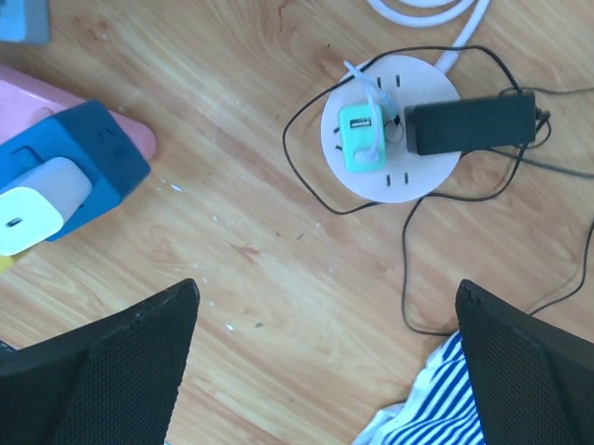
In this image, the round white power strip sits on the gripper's right.
